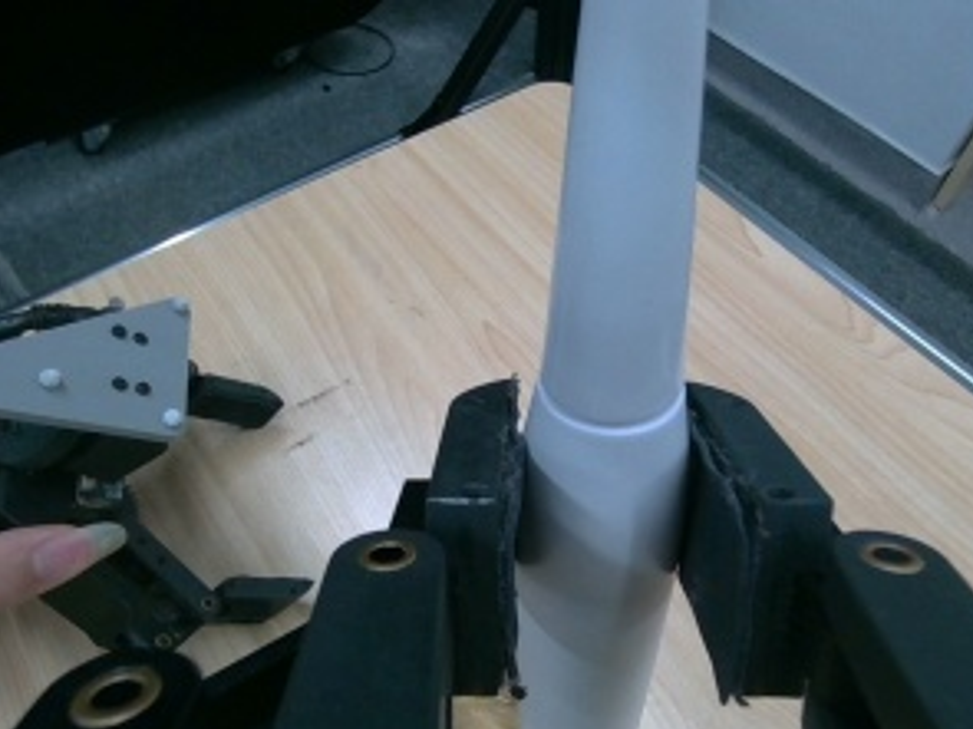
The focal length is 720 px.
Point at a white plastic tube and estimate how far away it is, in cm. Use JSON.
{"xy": [608, 437], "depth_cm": 8.3}
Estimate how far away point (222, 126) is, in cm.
138.5
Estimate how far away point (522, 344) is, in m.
0.39
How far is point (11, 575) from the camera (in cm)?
21.8
